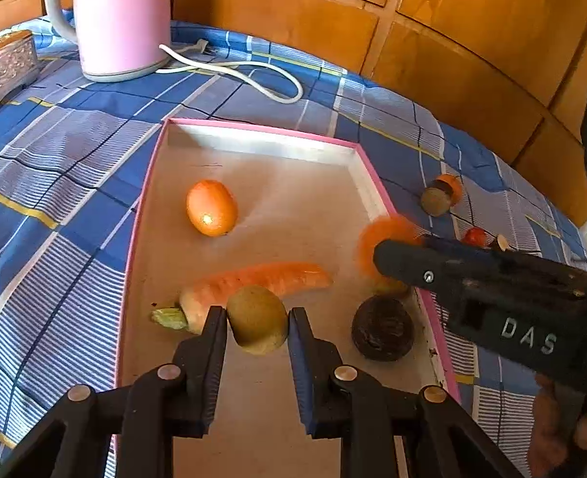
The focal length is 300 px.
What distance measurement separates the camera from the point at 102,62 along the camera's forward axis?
0.964 feet

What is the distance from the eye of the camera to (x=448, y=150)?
0.407 metres

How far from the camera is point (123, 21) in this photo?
10.32 inches

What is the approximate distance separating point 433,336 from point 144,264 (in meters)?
0.193

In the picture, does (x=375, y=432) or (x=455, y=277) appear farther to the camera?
(x=455, y=277)

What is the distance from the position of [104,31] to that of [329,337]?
1.426ft

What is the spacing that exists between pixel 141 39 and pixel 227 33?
18.3 centimetres

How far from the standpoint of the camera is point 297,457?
0.132 m

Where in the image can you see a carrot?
(258,281)

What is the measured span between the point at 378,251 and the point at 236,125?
174mm

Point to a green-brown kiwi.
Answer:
[258,326]

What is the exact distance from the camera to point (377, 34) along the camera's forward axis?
41.4 cm

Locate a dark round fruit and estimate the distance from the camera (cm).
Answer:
(382, 327), 17.3 cm

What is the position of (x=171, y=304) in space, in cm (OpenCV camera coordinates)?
(-7.2, 3.9, 16.4)

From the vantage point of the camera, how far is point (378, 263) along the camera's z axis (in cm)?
15.3

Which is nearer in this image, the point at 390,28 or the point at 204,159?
the point at 204,159

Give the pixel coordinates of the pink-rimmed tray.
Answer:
[258, 131]

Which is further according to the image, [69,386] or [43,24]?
[43,24]

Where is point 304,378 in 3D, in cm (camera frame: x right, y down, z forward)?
(0.4, 4.0, 8.0)

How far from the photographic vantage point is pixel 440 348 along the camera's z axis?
0.565 ft

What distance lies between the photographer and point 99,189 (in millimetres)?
202
